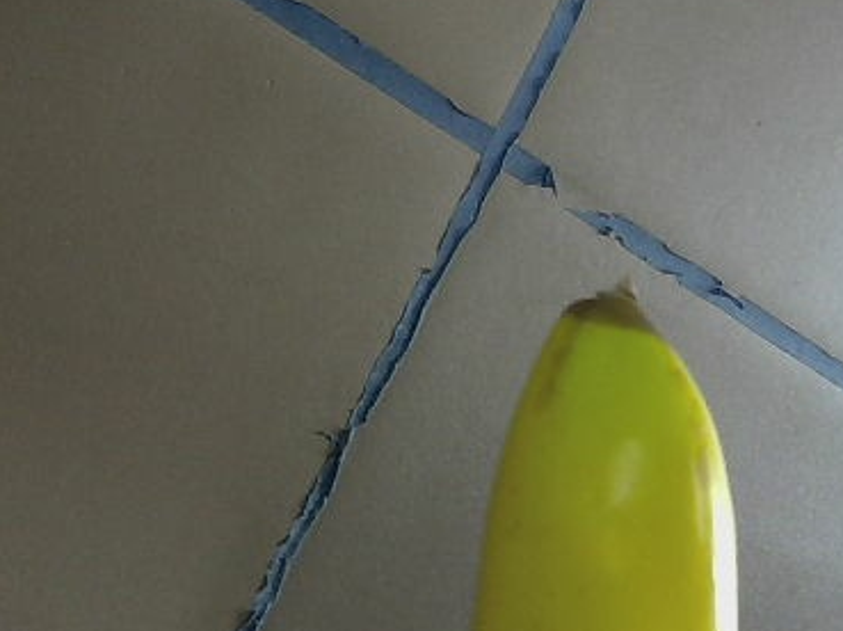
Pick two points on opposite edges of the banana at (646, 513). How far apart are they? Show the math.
Real size: about 3.2 cm
Edge pixels: (490, 513), (732, 513)
Size in pixels = 732 - 490 = 242 px
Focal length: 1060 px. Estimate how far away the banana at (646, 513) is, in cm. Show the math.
Distance = focal length * real size / size in pixels = 1060 * 3.2 / 242 = 14.0 cm
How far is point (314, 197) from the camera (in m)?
0.330
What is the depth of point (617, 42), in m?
0.383
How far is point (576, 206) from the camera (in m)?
0.384
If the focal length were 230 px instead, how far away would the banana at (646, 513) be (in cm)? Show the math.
Distance = focal length * real size / size in pixels = 230 * 3.2 / 242 = 3.0 cm
